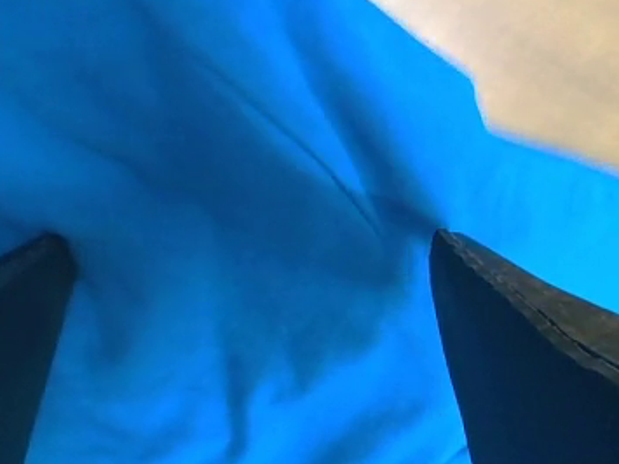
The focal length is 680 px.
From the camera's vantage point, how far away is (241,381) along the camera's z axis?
17.3cm

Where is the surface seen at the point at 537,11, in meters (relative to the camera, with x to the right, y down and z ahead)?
(0.061, -0.059, 0.181)

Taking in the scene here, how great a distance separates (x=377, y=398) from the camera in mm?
193

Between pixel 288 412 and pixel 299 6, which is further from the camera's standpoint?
pixel 288 412

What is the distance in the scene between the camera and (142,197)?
5.86 inches

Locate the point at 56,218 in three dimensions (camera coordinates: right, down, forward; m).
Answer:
(-0.053, -0.003, 0.141)

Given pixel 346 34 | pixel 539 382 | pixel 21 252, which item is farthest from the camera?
pixel 346 34

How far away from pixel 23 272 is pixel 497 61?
13.0cm

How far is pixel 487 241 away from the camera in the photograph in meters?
0.201

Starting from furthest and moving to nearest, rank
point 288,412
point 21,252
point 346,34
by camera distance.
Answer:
1. point 288,412
2. point 346,34
3. point 21,252

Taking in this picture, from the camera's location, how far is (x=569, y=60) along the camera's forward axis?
19.3 centimetres

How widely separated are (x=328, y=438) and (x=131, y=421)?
0.184 ft

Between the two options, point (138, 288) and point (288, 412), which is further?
point (288, 412)

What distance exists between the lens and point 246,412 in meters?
0.176

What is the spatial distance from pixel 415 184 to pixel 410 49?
34 millimetres

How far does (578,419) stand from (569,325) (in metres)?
0.015

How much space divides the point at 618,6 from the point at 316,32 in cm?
9.9

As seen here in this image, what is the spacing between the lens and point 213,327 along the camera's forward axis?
0.542ft

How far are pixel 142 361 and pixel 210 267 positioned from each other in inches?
1.05

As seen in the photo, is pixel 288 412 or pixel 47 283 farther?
pixel 288 412

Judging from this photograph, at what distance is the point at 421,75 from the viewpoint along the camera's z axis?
0.170 m

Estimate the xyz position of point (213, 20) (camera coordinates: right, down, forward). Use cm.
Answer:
(-2.0, -4.4, 13.8)

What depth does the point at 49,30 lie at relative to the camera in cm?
12.9
